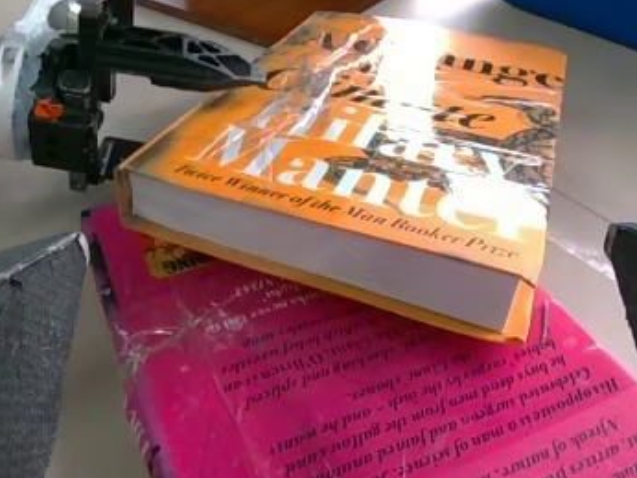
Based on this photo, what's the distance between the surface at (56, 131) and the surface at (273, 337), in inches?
They're about 5.6 inches apart.

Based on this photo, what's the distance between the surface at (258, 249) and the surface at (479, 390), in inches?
They're about 3.6 inches apart.

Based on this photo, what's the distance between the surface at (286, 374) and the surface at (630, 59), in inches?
They're about 15.0 inches apart.

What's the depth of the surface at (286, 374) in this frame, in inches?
Roughly 9.7 inches from the viewpoint.

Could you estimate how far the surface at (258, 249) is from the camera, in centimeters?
Depth: 27.2 centimeters.

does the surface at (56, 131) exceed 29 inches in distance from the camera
No

